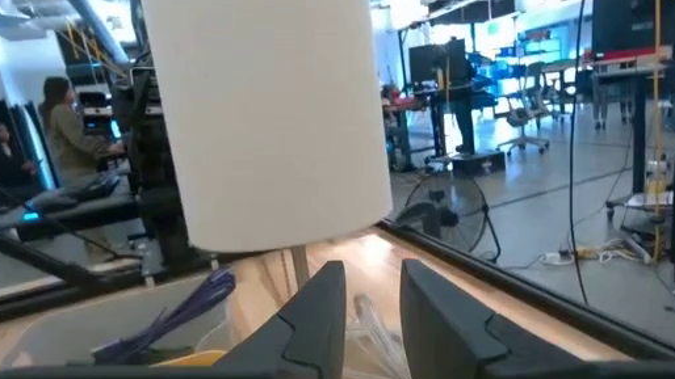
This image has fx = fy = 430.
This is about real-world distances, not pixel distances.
As the crow flies, pixel column 74, row 211 to pixel column 646, row 1 is 3.05 meters.
The segment joining pixel column 642, row 165 and pixel column 498, row 189 has a length of 1.34 meters.
Pixel column 120, row 230 lies at a distance from pixel column 518, row 88 of about 4.83 meters.
Of pixel column 498, row 189 and pixel column 518, row 88, the one sitting further away is pixel column 518, row 88.
From the lens, pixel column 74, row 211 is about 1.12 meters away.
In the comparison between pixel column 325, row 361 and pixel column 642, row 165, the closer to the camera is pixel column 325, row 361.
The image puts pixel column 120, row 230 at a depth of 1.19 meters.
